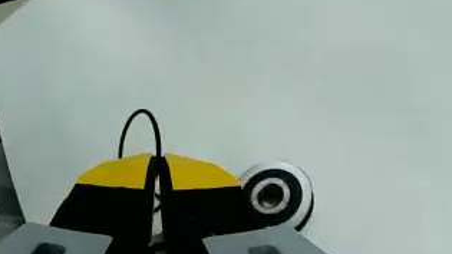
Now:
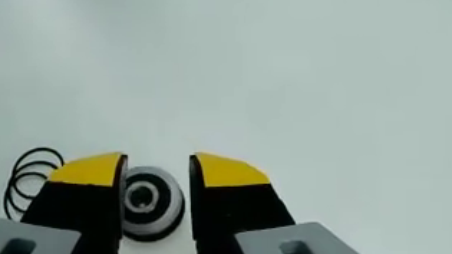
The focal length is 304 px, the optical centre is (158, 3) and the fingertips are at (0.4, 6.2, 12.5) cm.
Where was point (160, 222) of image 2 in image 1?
[294, 220]
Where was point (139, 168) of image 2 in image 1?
[264, 163]
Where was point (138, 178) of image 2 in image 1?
[266, 175]
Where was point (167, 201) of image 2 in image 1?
[298, 198]
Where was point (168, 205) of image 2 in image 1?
[300, 203]
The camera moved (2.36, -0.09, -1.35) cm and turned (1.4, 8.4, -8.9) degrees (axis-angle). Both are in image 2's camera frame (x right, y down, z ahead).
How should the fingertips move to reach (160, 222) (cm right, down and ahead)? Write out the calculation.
Same point in image 1: (294, 220)
Lens distortion: too large to triangulate
Depth by eye ≈ 12.9 cm
Right of the camera ≈ 0.1 cm
Down from the camera ≈ 11.4 cm
From the fingertips = (right, down, depth) − fingertips = (0.1, 11.4, 12.9) − (0.4, 6.2, 12.5) = (-0.3, 5.2, 0.4) cm
Between the fingers? no
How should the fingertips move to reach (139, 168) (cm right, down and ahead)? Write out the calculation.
Same point in image 1: (264, 163)
Lens distortion: too large to triangulate
Depth by eye ≈ 15.6 cm
Right of the camera ≈ -1.1 cm
Down from the camera ≈ 9.5 cm
From the fingertips = (right, down, depth) − fingertips = (-1.1, 9.5, 15.6) − (0.4, 6.2, 12.5) = (-1.5, 3.3, 3.1) cm
Between the fingers? no
